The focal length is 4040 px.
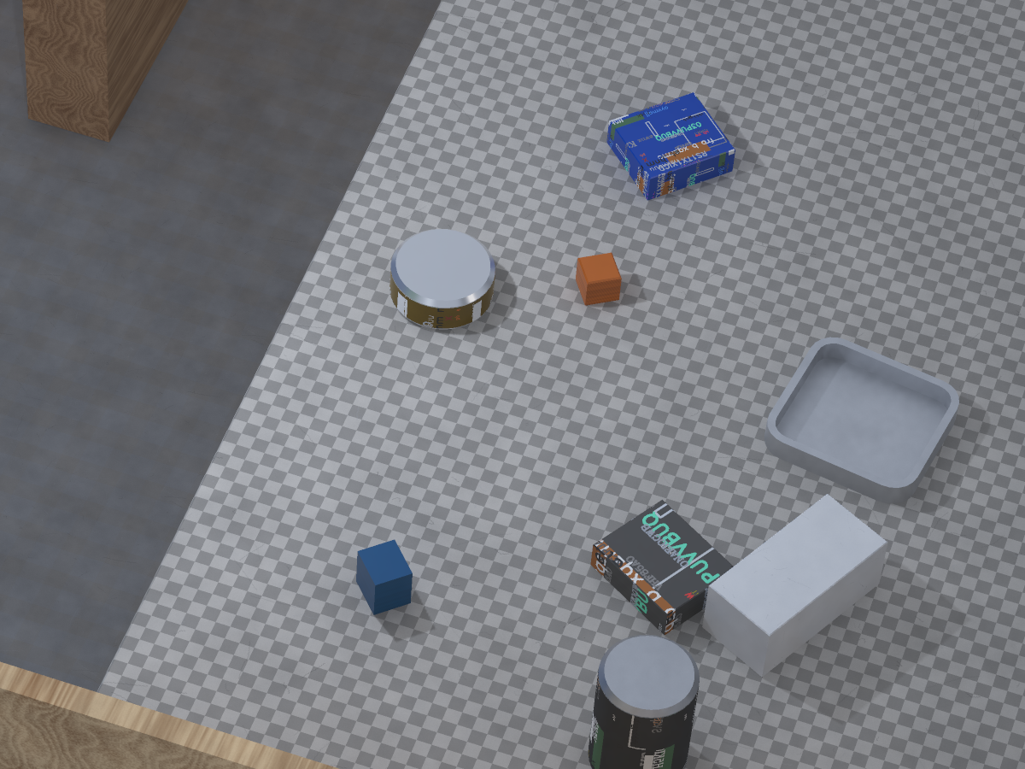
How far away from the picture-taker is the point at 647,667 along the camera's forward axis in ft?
9.640

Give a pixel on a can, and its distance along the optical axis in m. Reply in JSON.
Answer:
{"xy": [643, 705], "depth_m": 2.917}

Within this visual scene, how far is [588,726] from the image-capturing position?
303.6 cm

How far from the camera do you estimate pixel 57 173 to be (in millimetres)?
4342

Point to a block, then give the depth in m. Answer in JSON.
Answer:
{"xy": [383, 577], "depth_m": 3.066}

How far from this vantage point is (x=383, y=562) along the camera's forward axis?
3.075m

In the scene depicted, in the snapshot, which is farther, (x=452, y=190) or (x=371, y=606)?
(x=452, y=190)

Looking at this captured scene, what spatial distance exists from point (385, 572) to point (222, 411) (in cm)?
110.2

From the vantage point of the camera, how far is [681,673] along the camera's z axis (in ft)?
9.635

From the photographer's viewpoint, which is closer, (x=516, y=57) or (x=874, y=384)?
(x=874, y=384)

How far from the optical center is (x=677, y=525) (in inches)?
123.19

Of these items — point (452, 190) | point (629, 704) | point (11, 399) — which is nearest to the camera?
point (629, 704)

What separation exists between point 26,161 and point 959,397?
4.673 feet

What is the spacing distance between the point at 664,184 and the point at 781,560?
0.429 meters

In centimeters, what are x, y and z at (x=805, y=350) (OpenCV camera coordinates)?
(23.9, -2.7, 328.5)

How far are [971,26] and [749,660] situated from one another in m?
0.730

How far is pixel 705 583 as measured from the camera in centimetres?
309.5

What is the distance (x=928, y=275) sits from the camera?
3345mm

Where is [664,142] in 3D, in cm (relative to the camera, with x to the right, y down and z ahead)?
(12.7, -20.3, 338.5)
